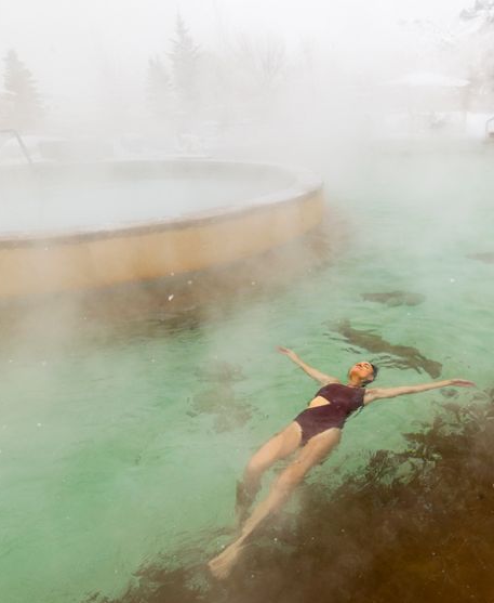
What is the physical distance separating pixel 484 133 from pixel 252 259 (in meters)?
16.2

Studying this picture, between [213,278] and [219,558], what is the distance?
4.48 meters

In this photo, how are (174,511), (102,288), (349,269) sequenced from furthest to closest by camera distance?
(349,269)
(102,288)
(174,511)

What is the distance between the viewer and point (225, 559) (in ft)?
9.00

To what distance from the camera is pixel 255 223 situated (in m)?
7.07

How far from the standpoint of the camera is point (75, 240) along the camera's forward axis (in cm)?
601

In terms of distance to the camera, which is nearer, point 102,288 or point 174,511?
point 174,511

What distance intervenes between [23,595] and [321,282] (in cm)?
526

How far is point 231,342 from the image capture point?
5.58 m

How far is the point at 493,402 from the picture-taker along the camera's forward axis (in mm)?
4071

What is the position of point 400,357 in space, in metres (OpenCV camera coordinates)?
(1.59, 0.58, 5.05)

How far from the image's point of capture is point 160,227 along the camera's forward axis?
20.8 ft

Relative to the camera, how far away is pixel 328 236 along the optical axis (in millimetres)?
8731

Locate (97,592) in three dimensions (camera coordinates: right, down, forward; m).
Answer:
(-0.83, 1.62, 2.70)

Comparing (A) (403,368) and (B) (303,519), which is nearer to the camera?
(B) (303,519)

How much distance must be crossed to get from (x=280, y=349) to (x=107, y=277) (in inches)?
112

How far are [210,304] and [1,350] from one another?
2486 mm

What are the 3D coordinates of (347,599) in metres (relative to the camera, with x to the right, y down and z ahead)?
(0.51, 1.52, 2.46)

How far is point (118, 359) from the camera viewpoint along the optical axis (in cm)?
529

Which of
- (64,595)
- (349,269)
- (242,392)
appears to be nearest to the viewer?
(64,595)

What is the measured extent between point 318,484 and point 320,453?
0.73 ft

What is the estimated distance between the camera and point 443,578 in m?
2.54

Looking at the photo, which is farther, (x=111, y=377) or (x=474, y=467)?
(x=111, y=377)
